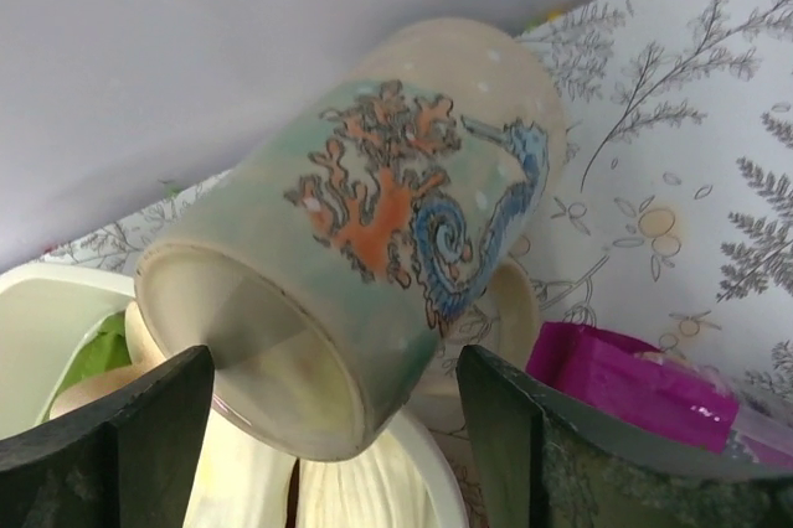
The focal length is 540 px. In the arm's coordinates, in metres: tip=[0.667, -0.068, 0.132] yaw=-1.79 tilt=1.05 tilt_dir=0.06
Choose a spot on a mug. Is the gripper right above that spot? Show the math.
Mug: at (315, 272)
Where the gripper would land: (334, 355)
Error right in the image ≈ 0.017 m (measured in the arm's xy plane; from this camera angle, the point appears left of the landing spot)
Error up in the image ≈ 0.017 m
Image right, in the arm's axes = (cos(yaw), sin(yaw)) = (cos(-1.79), sin(-1.79)) = (-0.217, -0.976)
Image up, in the arm's axes = (-sin(yaw), cos(yaw)) = (0.976, -0.217)
Move = error right × image right + error up × image up = 0.017 × (-0.217, -0.976) + 0.017 × (0.976, -0.217) = (0.013, -0.020) m
New position = tip + move = (0.667, -0.068) + (0.013, -0.020) = (0.680, -0.088) m
Distance to move = √(0.013² + (-0.020)²) = 0.024 m
Lined up (within 0.02 m)? 0.024 ≥ 0.02, so no
